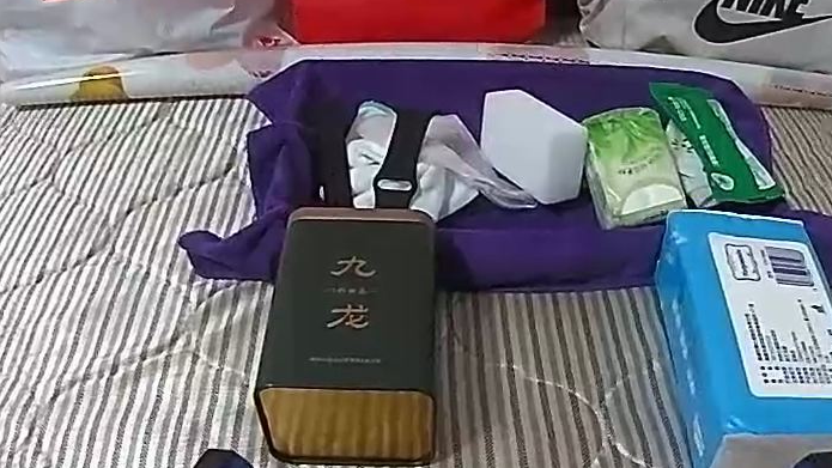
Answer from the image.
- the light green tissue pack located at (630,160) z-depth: 45.9 cm
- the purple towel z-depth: 41.6 cm
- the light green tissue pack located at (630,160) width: 5.8 cm
